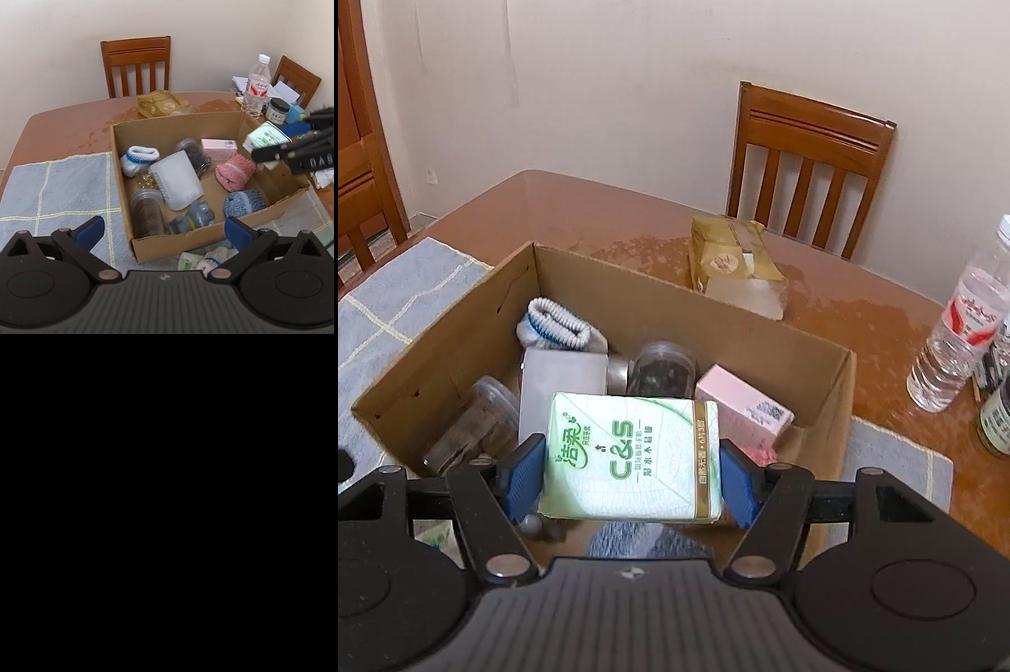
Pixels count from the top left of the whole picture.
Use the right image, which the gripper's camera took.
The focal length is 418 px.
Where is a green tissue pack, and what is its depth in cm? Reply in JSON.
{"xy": [629, 458], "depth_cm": 12.2}
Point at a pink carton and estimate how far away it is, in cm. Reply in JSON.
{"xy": [744, 408], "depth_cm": 31.1}
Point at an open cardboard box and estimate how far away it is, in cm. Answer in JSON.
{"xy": [445, 357], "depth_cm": 29.4}
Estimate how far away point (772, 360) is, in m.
0.31
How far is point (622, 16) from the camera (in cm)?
83.4
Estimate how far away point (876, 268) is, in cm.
96.3
